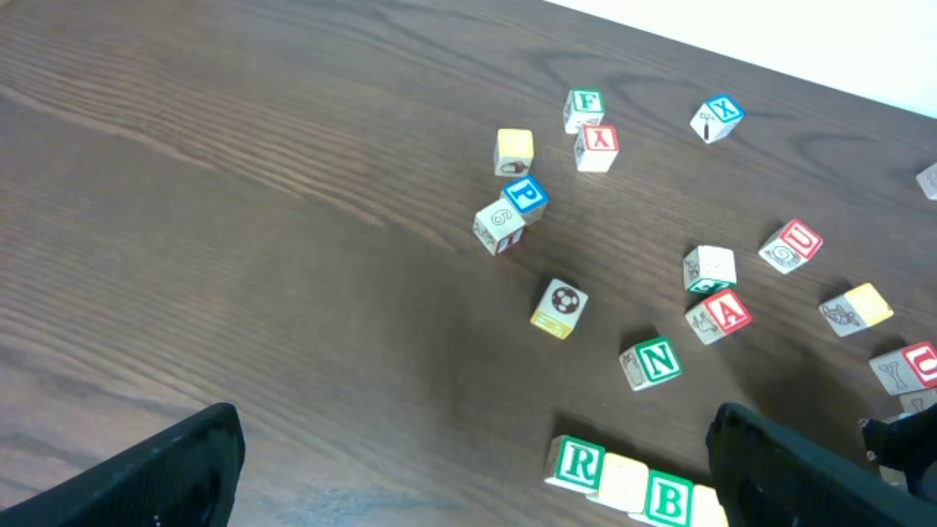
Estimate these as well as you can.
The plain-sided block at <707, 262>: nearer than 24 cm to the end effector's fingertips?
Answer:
Nope
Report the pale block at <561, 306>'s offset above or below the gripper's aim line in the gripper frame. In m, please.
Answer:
Down by 0.112 m
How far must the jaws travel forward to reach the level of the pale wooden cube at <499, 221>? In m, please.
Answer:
0.286 m
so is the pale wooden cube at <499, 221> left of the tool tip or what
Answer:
Nope
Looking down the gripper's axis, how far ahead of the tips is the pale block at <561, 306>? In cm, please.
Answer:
23.3 cm
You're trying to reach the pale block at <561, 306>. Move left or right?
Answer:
Right
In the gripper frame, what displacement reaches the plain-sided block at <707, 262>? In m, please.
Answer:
Right by 0.190 m; down by 0.095 m; forward by 0.274 m
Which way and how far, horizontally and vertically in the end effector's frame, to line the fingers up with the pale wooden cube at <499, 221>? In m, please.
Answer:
Right by 0.022 m; down by 0.065 m
